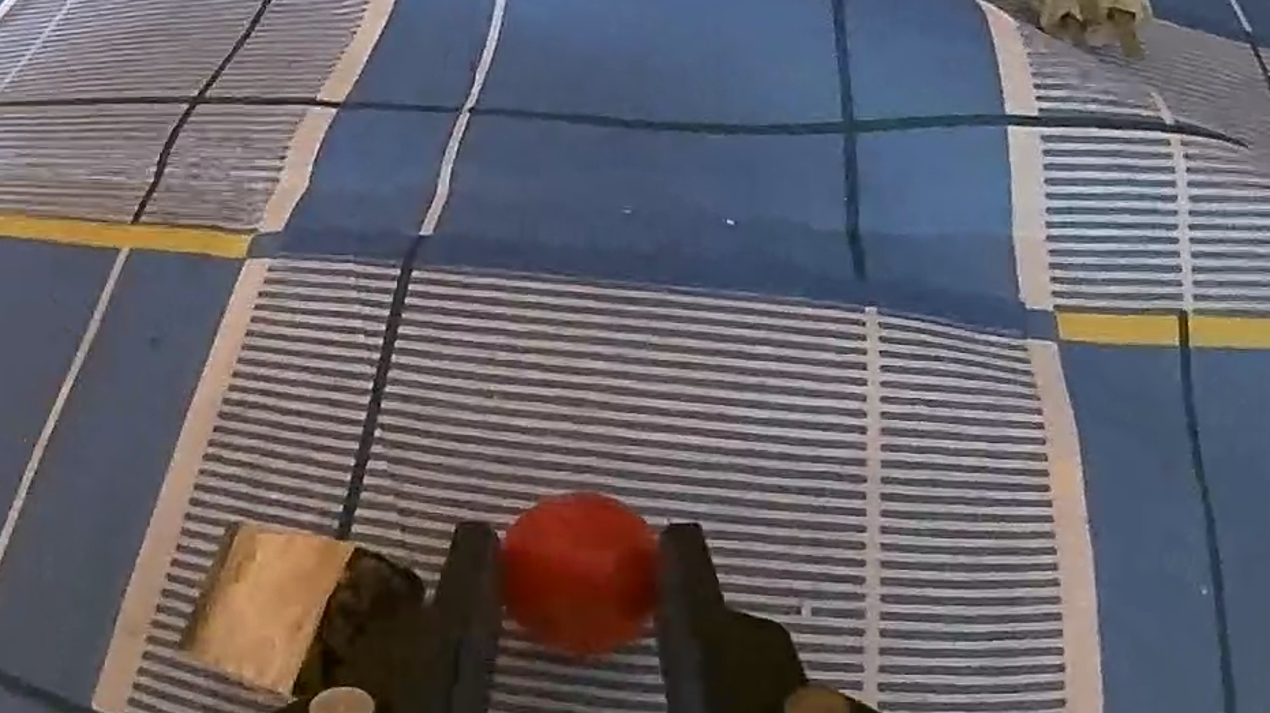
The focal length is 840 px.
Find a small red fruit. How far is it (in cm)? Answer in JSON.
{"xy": [581, 574], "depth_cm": 11.9}
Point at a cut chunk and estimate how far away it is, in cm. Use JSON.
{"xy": [274, 601], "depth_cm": 10.7}
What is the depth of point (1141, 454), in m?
0.138
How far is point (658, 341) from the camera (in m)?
0.160
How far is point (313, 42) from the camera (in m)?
0.218
